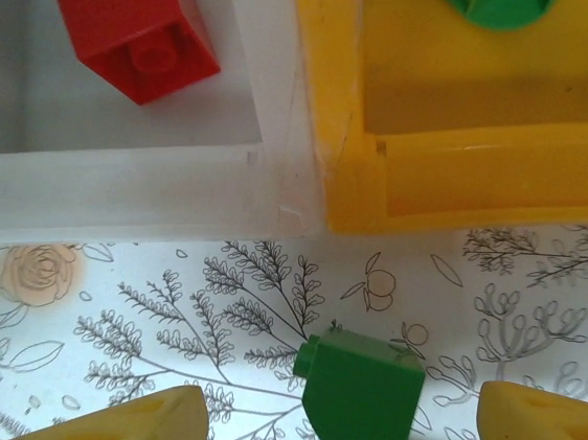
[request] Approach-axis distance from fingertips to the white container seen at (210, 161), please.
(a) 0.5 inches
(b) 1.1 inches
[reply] (b)
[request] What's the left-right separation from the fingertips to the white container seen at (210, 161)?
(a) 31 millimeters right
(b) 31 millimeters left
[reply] (b)
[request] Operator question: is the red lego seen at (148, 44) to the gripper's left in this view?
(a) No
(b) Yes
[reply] (b)
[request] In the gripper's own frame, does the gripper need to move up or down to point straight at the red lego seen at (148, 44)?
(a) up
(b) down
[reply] (a)
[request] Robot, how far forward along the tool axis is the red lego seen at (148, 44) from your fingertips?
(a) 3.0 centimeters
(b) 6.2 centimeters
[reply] (b)
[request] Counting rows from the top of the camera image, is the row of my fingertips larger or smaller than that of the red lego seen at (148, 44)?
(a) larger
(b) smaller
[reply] (a)
